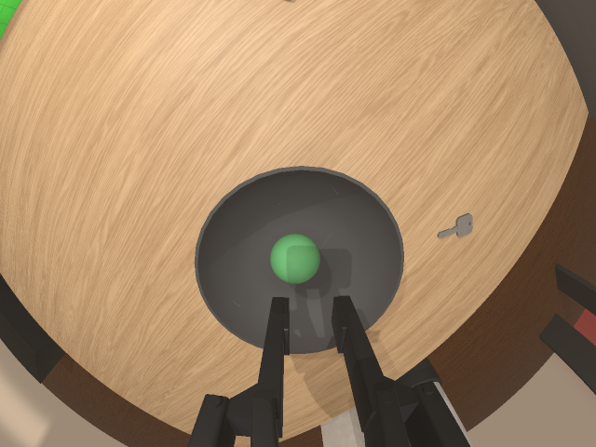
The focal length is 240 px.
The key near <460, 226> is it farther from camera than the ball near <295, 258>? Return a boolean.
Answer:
True
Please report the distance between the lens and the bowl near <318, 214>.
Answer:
8.5 inches.
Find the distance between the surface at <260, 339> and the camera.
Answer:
8.6 inches.
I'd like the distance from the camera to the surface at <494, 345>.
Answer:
54.0 inches.
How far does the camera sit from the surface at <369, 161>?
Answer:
8.2 inches.
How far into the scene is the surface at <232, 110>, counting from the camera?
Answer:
7.5 inches.
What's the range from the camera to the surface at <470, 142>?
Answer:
8.1 inches.
